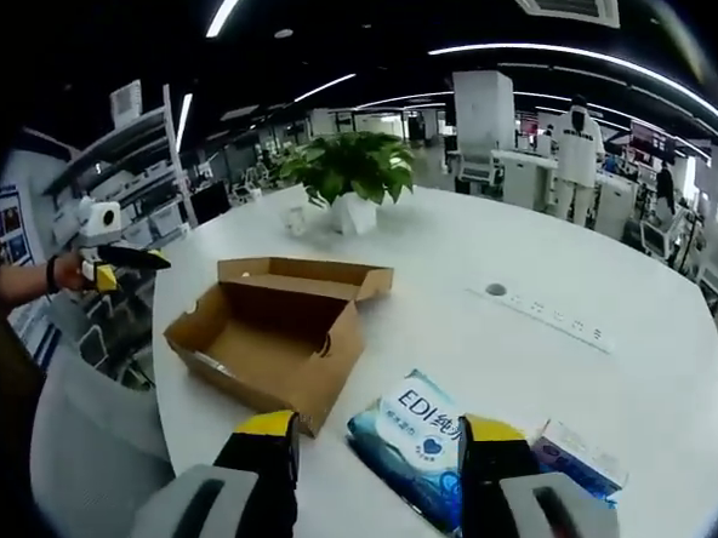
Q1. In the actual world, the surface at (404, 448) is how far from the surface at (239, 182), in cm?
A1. 615.9 cm

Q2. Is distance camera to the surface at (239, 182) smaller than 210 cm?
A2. no

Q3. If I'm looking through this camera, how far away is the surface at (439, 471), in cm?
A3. 14.1 cm

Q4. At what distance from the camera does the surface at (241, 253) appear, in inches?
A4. 30.5 in

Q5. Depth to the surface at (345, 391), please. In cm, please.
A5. 29.8 cm

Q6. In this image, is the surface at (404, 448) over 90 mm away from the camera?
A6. yes

